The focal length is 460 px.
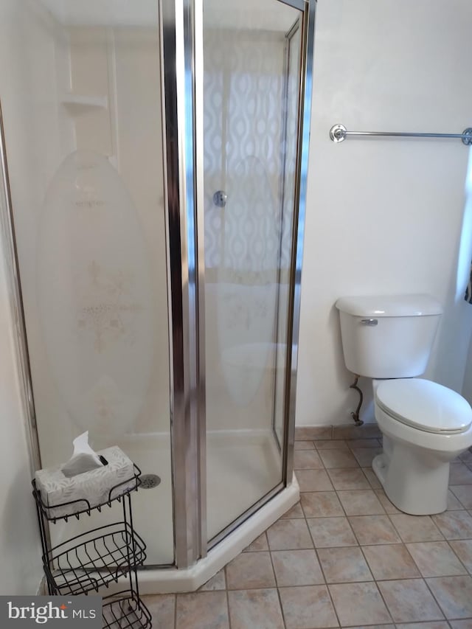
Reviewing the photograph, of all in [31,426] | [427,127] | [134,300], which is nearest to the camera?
[31,426]

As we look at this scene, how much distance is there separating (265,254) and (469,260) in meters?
1.14

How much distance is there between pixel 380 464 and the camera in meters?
2.09

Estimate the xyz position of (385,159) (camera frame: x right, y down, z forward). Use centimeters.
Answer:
(66, -68, 201)

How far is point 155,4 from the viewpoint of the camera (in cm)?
116

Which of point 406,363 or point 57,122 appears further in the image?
point 406,363

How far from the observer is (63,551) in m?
1.48

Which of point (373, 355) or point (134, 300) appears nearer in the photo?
point (134, 300)

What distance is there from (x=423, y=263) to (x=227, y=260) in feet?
3.71

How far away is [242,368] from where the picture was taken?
67.1 inches

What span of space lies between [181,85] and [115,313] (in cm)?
83

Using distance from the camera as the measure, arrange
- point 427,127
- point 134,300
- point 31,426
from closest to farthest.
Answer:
point 31,426 < point 134,300 < point 427,127

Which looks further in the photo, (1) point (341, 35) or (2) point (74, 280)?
(1) point (341, 35)

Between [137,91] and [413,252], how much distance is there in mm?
1393

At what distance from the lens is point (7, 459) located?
1.18m

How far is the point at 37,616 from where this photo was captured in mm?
1100

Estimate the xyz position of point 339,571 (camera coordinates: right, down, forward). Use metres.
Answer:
(0.35, 0.88, 1.56)

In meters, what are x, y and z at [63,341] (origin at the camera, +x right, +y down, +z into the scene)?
(-0.57, 0.09, 1.52)

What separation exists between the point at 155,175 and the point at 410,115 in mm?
1194

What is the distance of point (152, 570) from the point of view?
1.46 meters

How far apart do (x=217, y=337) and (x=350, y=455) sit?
114 cm

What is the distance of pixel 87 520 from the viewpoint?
1579 mm

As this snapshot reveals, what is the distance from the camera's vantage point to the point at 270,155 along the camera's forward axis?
1600 mm
